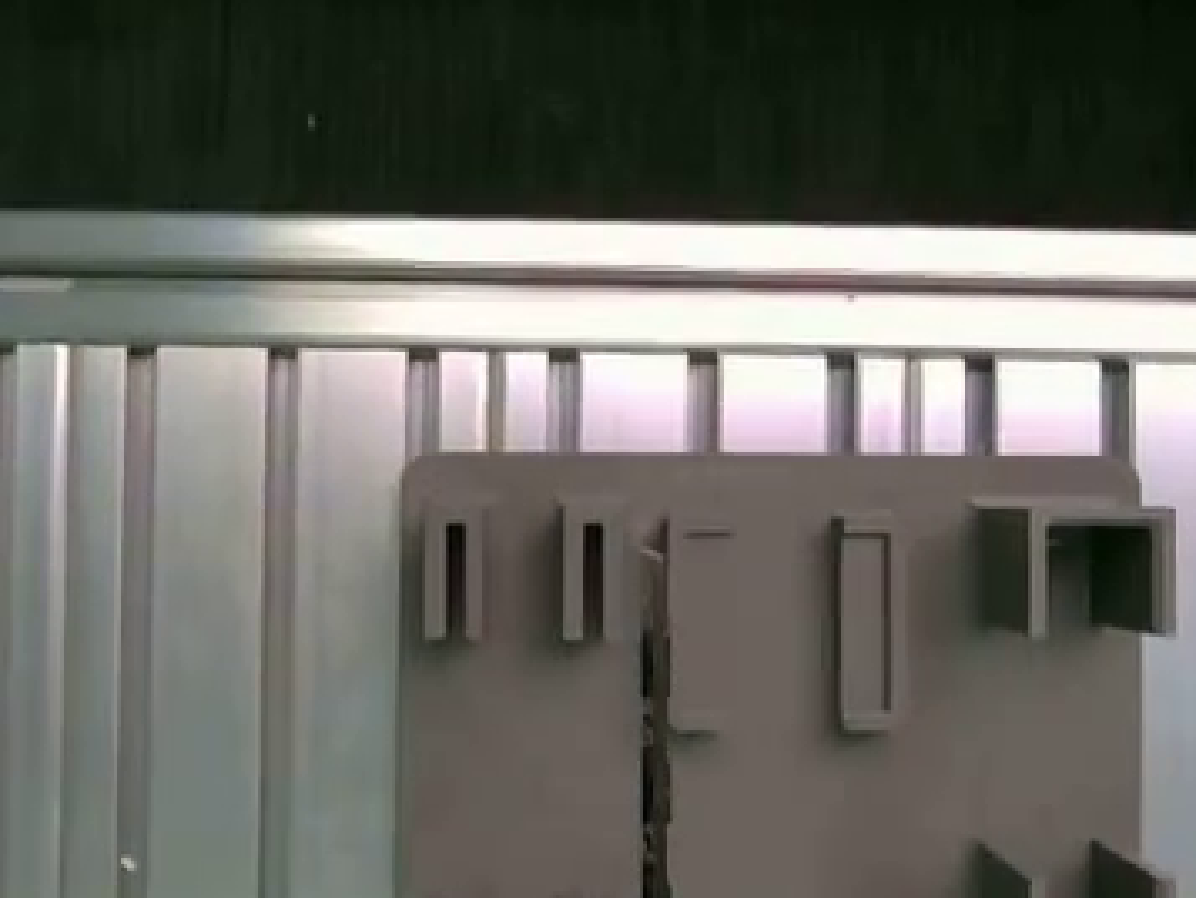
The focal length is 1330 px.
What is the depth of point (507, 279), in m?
0.38
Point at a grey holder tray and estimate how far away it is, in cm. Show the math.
Location: (906, 655)
Edge pixels: (400, 807), (1137, 807)
Size in pixels = 1137 - 400 = 737 px
Physical size ≈ 20.5 cm
Depth = focal length × physical size / size in pixels = 1330 × 20.5 / 737 = 37.0 cm
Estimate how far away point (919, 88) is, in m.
1.19
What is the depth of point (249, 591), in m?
0.37
